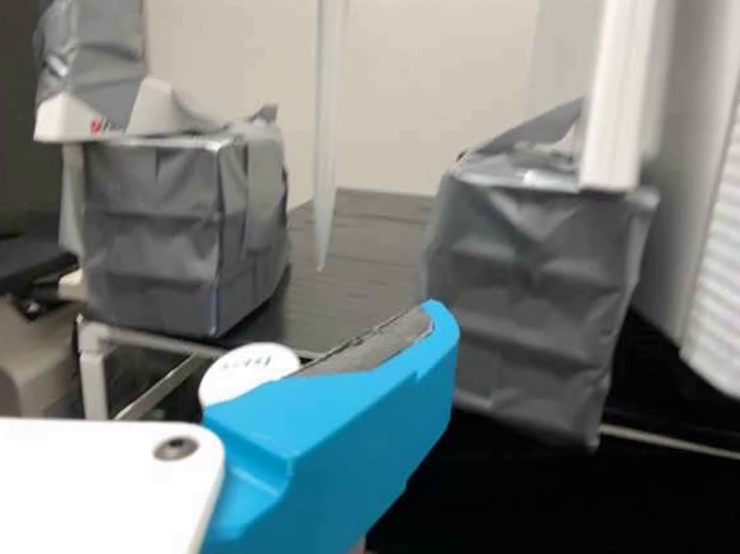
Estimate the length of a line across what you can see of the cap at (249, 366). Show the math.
Physical size: about 3.8 cm
Edges: (200, 388), (290, 350)
Size in pixels = sqrt((290 - 200)^2 + (388 - 350)^2) = 98 px
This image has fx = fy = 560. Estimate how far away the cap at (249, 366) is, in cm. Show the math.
Depth = focal length * physical size / size in pixels = 560 * 3.8 / 98 = 21.7 cm
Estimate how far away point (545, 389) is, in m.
0.254
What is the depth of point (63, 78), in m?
0.295
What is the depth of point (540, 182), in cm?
23.1
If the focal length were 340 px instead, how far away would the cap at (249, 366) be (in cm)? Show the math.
Depth = focal length * physical size / size in pixels = 340 * 3.8 / 98 = 13.2 cm
